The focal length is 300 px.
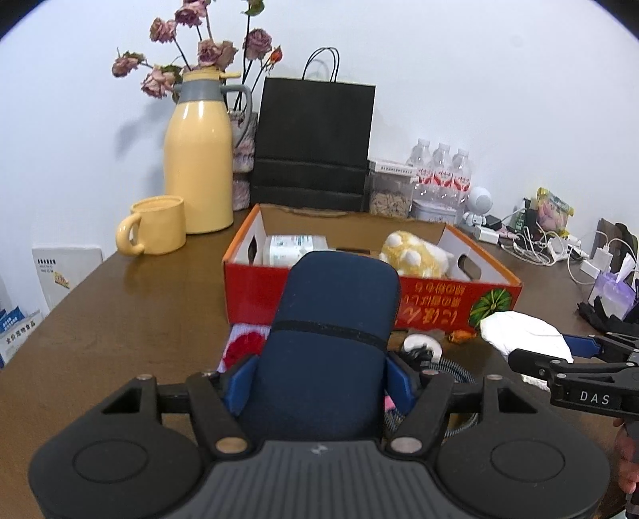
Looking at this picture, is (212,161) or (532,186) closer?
(212,161)

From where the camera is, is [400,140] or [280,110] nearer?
[280,110]

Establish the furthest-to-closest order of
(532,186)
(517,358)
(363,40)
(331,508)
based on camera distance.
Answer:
(532,186) → (363,40) → (517,358) → (331,508)

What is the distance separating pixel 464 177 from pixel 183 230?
69.6cm

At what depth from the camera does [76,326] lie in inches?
9.87

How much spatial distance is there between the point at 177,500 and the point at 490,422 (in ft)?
0.247

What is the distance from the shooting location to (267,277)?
0.261 m

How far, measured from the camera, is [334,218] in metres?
0.465

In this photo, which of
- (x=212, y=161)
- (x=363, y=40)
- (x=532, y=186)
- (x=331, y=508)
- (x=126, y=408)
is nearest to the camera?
(x=331, y=508)

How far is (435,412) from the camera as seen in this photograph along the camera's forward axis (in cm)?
7.4

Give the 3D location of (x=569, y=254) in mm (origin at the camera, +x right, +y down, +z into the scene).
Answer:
(748, -100, 652)

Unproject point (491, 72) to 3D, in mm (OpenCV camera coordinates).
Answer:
(493, -625, 577)

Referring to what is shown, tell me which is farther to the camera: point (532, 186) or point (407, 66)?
point (532, 186)

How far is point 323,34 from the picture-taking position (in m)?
0.544

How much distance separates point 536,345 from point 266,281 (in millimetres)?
244

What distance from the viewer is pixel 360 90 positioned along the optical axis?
536mm

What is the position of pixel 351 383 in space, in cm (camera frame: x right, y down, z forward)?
(1.3, 4.0, 12.0)

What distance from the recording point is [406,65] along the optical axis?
0.588 metres

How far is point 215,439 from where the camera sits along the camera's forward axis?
62mm

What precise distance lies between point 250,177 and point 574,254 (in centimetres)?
103.8

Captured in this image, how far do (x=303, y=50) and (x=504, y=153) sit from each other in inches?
25.17

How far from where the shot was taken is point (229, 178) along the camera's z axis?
52.1 cm

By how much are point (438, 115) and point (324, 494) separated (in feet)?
2.797
